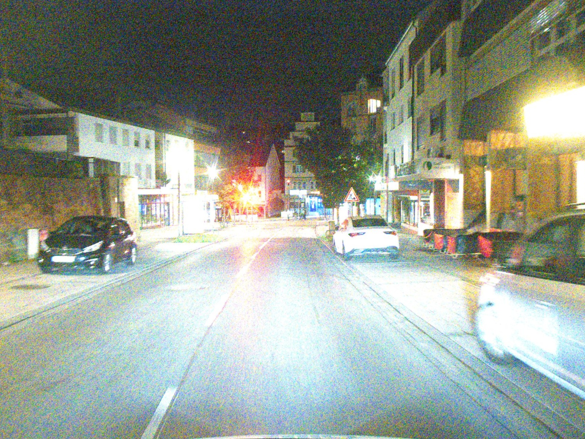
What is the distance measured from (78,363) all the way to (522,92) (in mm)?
15765

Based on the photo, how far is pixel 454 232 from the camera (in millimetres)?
23452

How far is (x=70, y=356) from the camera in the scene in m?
6.52

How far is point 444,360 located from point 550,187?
1266 centimetres

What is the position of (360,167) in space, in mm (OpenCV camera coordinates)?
(4013, -2923, 34957)

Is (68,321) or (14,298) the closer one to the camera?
(68,321)

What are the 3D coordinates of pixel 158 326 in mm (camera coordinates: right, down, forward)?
(-1869, 1424, 8216)

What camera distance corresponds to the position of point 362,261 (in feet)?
65.8

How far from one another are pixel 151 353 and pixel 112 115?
52.1 metres

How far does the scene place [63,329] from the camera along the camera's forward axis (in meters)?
8.32

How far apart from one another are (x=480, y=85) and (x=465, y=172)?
3704 mm

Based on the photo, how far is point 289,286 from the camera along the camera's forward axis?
42.9 feet

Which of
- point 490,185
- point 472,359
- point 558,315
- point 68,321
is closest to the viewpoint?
point 558,315

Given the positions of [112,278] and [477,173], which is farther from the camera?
[477,173]

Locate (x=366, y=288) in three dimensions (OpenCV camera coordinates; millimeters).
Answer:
(1647, 1477, 13242)

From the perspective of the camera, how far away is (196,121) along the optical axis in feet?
256

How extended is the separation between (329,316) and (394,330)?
129cm

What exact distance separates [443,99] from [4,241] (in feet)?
64.1

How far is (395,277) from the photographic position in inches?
585

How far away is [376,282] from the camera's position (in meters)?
13.9

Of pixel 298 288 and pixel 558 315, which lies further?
pixel 298 288

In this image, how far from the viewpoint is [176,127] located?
73.5 meters

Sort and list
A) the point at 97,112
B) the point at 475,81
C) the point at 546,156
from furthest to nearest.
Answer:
the point at 97,112, the point at 475,81, the point at 546,156
